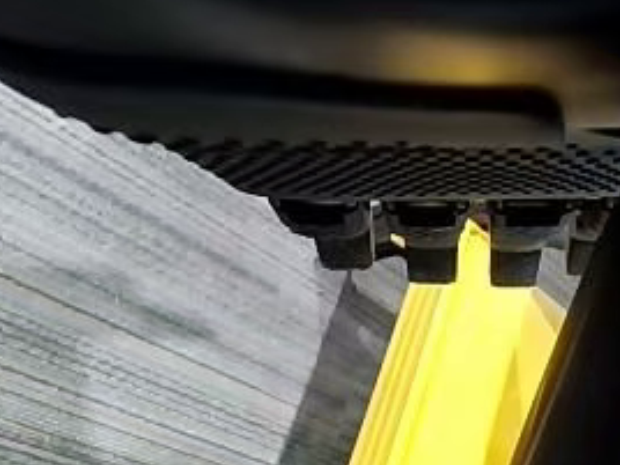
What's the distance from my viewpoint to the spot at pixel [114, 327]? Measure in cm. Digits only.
59.3
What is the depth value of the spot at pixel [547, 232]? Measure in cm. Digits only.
13.8
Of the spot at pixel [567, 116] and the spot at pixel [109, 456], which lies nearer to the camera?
spot at pixel [567, 116]
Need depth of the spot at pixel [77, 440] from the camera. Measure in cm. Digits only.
56.1
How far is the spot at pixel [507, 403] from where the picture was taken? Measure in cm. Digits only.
52.7
